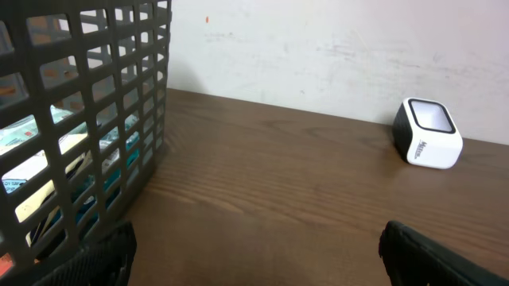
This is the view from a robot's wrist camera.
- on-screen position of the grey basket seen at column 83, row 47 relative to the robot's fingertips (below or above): above
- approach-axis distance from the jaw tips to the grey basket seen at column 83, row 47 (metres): 0.094
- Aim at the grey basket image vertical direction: up
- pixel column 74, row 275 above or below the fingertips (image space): below
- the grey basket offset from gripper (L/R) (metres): 0.104 left
